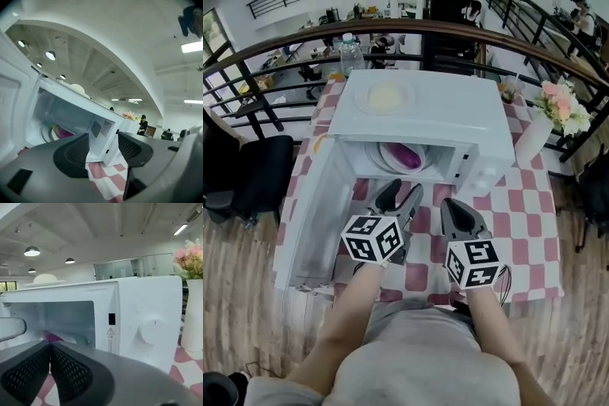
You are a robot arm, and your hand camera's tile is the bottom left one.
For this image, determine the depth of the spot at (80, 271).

514.6cm

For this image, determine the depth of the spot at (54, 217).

265.2cm

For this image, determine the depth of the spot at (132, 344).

18.9cm

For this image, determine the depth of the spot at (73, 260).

495.4cm

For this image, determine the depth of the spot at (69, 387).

8.2cm

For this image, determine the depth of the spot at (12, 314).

29.6cm

